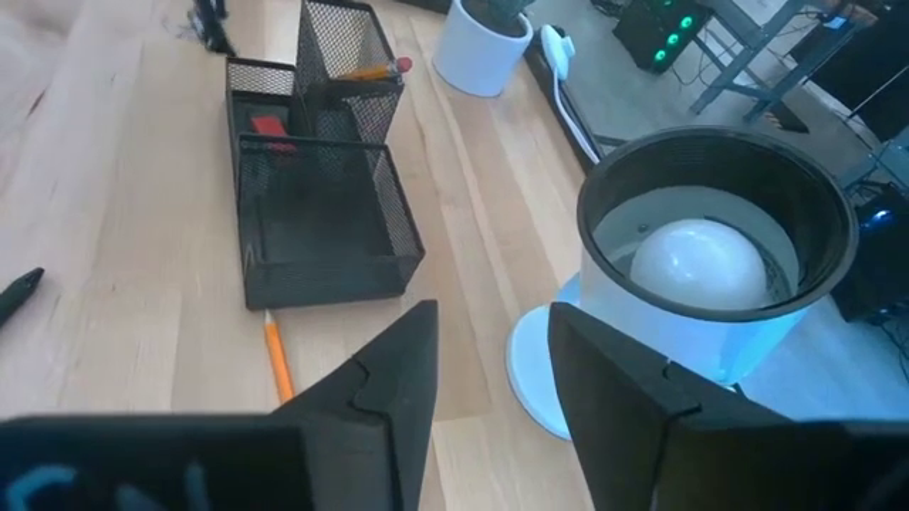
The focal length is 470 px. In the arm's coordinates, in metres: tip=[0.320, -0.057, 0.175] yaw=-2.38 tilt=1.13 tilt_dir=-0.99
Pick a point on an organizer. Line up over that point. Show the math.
Organizer: pixel (330, 236)
Spot straight below the gripper: below the picture
Gap right in the picture ≈ -0.042 m
Gap up in the picture ≈ 0.175 m
Picture right, in the arm's axes = (cos(yaw), sin(yaw)) = (cos(-2.38), sin(-2.38)) = (-0.724, -0.690)
Picture up, in the arm's axes = (-sin(yaw), cos(yaw)) = (0.690, -0.724)
Move = gap right × picture right + gap up × picture up = -0.042 × (-0.724, -0.690) + 0.175 × (0.690, -0.724) = (0.151, -0.098) m
New position = tip + move = (0.320, -0.057) + (0.151, -0.098) = (0.471, -0.155) m
Length of the move = √(0.151² + (-0.098)²) = 0.180 m
Lined up to begin with (within 0.02 m)? 0.180 ≥ 0.02, so no
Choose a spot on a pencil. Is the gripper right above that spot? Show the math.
Pencil: pixel (273, 338)
Spot straight below the gripper: below the picture
Gap right in the picture ≈ -0.059 m
Gap up in the picture ≈ 0.088 m
Picture right, in the arm's axes = (cos(yaw), sin(yaw)) = (cos(-2.38), sin(-2.38)) = (-0.724, -0.690)
Picture up, in the arm's axes = (-sin(yaw), cos(yaw)) = (0.690, -0.724)
Move = gap right × picture right + gap up × picture up = -0.059 × (-0.724, -0.690) + 0.088 × (0.690, -0.724) = (0.103, -0.023) m
New position = tip + move = (0.320, -0.057) + (0.103, -0.023) = (0.423, -0.080) m
Length of the move = √(0.103² + (-0.023)²) = 0.106 m
Lined up (within 0.02 m)? 0.106 ≥ 0.02, so no
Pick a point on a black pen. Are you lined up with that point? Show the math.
Black pen: pixel (23, 288)
Spot straight below the gripper: below the picture
Gap right in the picture ≈ -0.185 m
Gap up in the picture ≈ 0.087 m
Picture right, in the arm's axes = (cos(yaw), sin(yaw)) = (cos(-2.38), sin(-2.38)) = (-0.724, -0.690)
Picture up, in the arm's axes = (-sin(yaw), cos(yaw)) = (0.690, -0.724)
Move = gap right × picture right + gap up × picture up = -0.185 × (-0.724, -0.690) + 0.087 × (0.690, -0.724) = (0.194, 0.065) m
New position = tip + move = (0.320, -0.057) + (0.194, 0.065) = (0.514, 0.008) m
Length of the move = √(0.194² + 0.065²) = 0.205 m
Lined up (within 0.02 m)? 0.205 ≥ 0.02, so no
